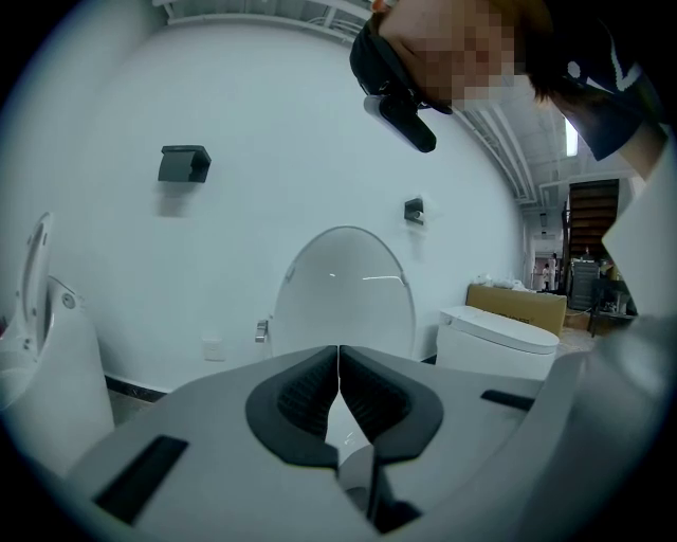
[request] How much distance separates the camera from the point at column 337, row 278?
1. 210 millimetres 2. 374 millimetres
[reply] 2. 374 millimetres
[request] What is the depth value of the point at column 359, row 144?
1. 257 millimetres 2. 734 millimetres 3. 152 millimetres 4. 435 millimetres
[reply] 2. 734 millimetres
[request] closer to camera: the point at column 440, row 249 or the point at column 381, row 282?
1. the point at column 381, row 282 2. the point at column 440, row 249
[reply] 1. the point at column 381, row 282
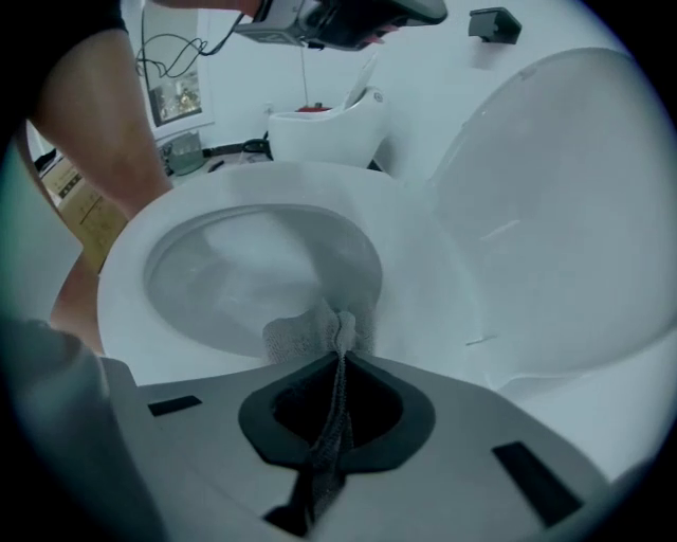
[request] How much distance separates the camera from the point at column 209, row 162?
1. 503 millimetres 2. 1008 millimetres 3. 4050 millimetres 4. 2020 millimetres
[reply] 2. 1008 millimetres
[request] What is the depth value of the point at column 293, row 159?
1. 745 millimetres 2. 3532 millimetres 3. 342 millimetres 4. 1623 millimetres
[reply] 1. 745 millimetres
[request] closer to camera: the point at column 399, row 134 or the point at column 337, row 141?
1. the point at column 399, row 134 2. the point at column 337, row 141
[reply] 2. the point at column 337, row 141
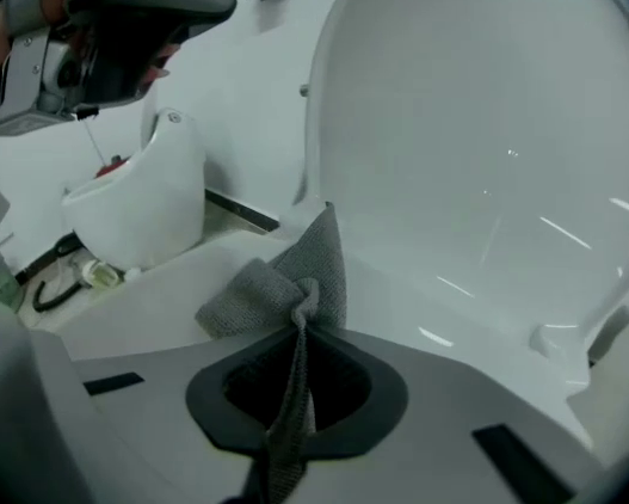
[request] How much distance separates the camera from the point at column 160, row 129?
1. 93 millimetres 2. 197 millimetres 3. 415 millimetres
[reply] 3. 415 millimetres
[request] What is the depth value of the point at column 335, row 167?
1. 58 millimetres 2. 172 millimetres 3. 34 millimetres 4. 100 millimetres
[reply] 2. 172 millimetres
[request] closer to camera: the point at column 186, row 225 or the point at column 346, row 164?
1. the point at column 186, row 225 2. the point at column 346, row 164
[reply] 2. the point at column 346, row 164
